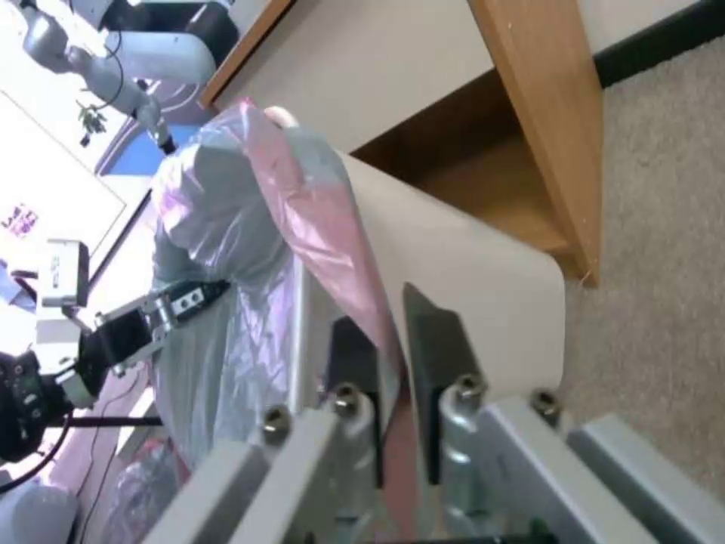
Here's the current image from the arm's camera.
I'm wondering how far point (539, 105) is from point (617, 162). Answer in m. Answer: Roughly 0.273 m in a straight line.
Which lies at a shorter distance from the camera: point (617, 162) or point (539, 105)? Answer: Point (539, 105) is nearer.
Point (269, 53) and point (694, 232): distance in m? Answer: That's roughly 0.558 m.
